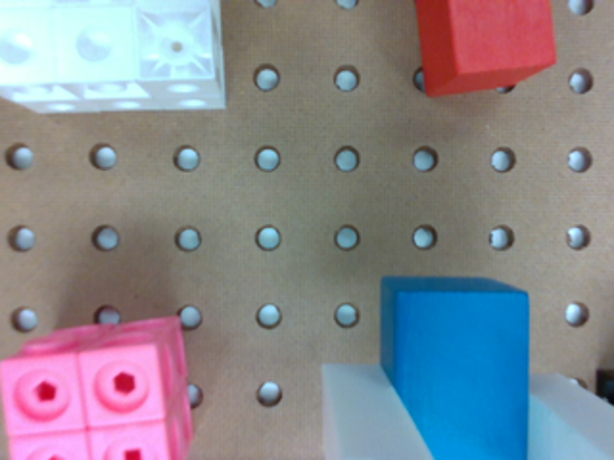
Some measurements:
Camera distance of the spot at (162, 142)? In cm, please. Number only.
18.0

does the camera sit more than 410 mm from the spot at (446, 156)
No

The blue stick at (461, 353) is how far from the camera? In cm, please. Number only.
12.4

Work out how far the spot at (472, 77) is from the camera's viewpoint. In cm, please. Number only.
16.1

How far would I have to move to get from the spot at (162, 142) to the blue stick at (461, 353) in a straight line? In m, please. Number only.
0.109

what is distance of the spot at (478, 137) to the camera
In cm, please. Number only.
18.6

